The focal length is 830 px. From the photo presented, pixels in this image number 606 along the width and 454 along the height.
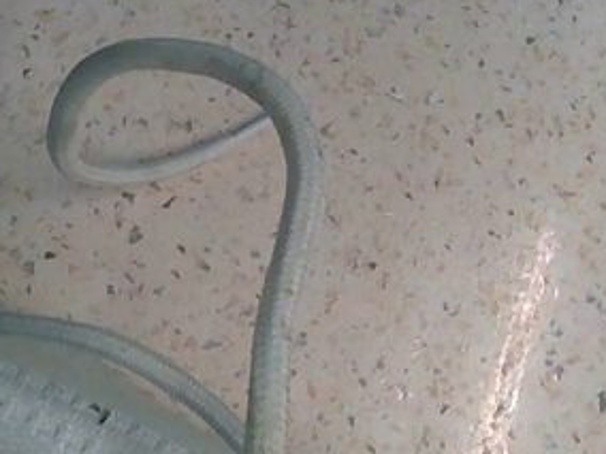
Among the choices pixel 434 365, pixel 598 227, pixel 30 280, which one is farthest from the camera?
pixel 598 227

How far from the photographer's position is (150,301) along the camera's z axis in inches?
7.85

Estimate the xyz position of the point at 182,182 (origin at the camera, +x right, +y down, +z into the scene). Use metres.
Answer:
(-0.031, -0.011, 0.209)

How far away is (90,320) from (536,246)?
4.76 inches

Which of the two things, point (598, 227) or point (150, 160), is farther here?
point (598, 227)

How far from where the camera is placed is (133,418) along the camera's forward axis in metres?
0.165

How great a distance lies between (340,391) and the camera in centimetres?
20.7

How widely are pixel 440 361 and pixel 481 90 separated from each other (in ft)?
0.254

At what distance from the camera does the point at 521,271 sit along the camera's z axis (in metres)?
0.228

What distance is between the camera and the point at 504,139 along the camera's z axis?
23.7 centimetres

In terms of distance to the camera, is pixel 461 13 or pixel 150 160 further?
pixel 461 13

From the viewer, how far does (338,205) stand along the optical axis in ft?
0.717

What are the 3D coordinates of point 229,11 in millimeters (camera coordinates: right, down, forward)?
(-20, -57, 224)

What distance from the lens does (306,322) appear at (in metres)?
0.209

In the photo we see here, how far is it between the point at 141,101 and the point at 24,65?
0.100 feet

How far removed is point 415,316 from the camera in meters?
0.217

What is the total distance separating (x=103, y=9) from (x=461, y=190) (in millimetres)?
106

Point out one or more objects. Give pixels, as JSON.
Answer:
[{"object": "lace", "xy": [282, 269]}]
